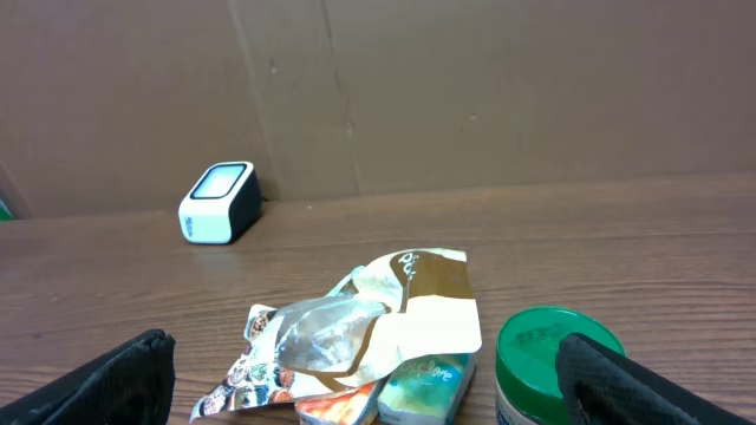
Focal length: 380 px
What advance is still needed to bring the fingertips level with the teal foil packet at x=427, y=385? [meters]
Something like 0.119 m.
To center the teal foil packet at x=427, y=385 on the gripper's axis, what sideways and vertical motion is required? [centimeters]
You'd move 3.6 cm right and 14.8 cm down.
